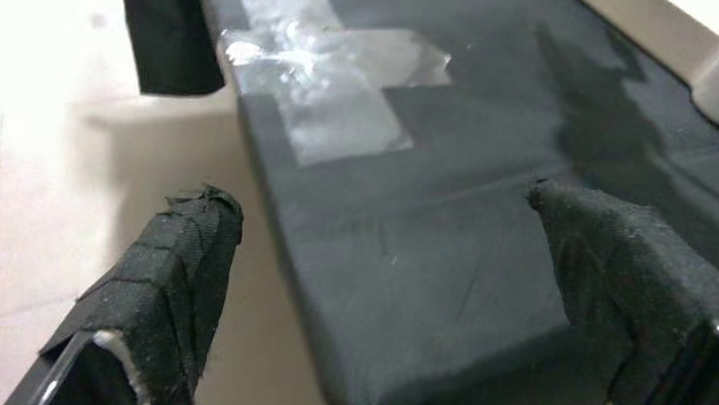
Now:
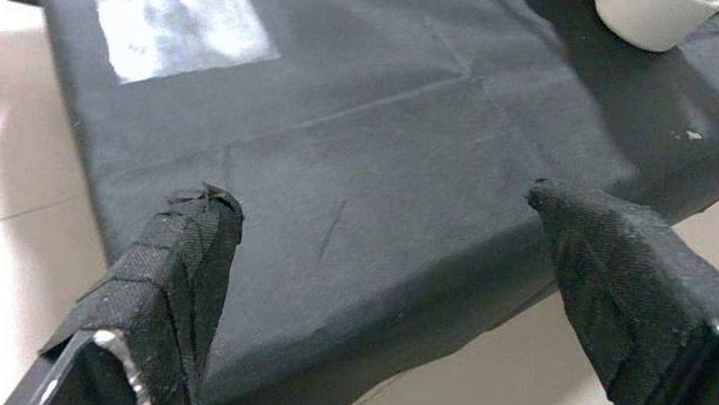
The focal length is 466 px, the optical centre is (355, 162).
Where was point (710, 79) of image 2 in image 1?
out of view
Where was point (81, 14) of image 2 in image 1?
[267, 113]
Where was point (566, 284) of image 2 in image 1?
on the gripper
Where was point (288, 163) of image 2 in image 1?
[428, 233]
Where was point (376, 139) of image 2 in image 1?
[498, 216]
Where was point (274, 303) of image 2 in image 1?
[426, 345]
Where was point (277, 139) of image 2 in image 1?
[418, 213]
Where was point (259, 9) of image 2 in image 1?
[395, 108]
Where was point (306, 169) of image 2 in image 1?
[443, 238]
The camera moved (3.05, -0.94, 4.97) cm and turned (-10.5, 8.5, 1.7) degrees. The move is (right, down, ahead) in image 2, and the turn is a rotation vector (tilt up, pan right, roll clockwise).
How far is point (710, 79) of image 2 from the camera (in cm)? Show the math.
Match in image 1: out of view, so can't triangulate
Depth ≈ 33.6 cm
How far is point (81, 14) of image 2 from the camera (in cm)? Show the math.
Match in image 1: (267, 113)
Lens distortion: small
Without the rotation = (267, 113) rotated by (10.5, -8.5, -1.7) degrees = (185, 24)
Parallax in x = 185 - 81 = 104 px
Pixels from centre = 185 - 355 = -170 px
Depth = (focal length · move right - pixels from centre · move ahead) / parallax = (466 · 3.05 - (-170) · 4.97) / 104 = (1421.3 - (-844.9)) / 104 = 2266.2 / 104 = 21.8 cm
